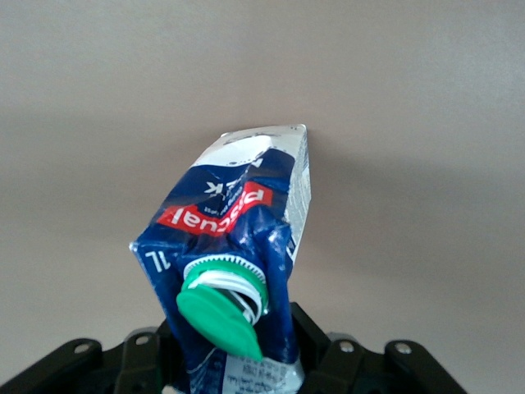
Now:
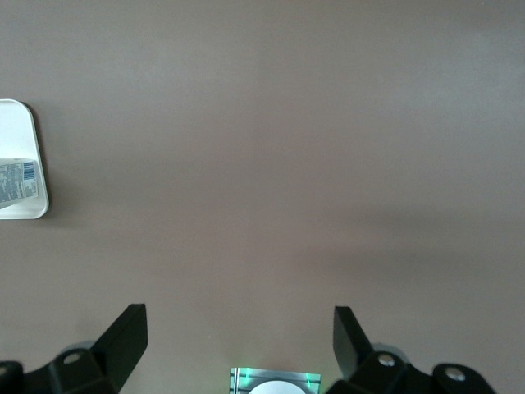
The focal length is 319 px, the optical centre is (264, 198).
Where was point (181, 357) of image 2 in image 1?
out of view
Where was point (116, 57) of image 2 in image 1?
out of view
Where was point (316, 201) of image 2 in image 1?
[339, 252]
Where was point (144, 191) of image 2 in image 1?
[37, 212]
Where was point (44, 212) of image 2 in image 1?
out of view
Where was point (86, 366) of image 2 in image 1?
on the gripper
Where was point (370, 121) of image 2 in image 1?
[461, 118]
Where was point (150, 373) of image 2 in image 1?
out of view
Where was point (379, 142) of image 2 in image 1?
[469, 160]
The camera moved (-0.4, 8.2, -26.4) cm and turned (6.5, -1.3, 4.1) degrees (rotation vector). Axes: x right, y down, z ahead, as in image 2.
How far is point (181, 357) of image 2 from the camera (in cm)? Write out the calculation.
Same point in image 1: out of view, so can't triangulate
Depth ≈ 68.0 cm
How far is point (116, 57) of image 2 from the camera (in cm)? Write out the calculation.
Same point in image 1: out of view, so can't triangulate
Depth ≈ 54.5 cm
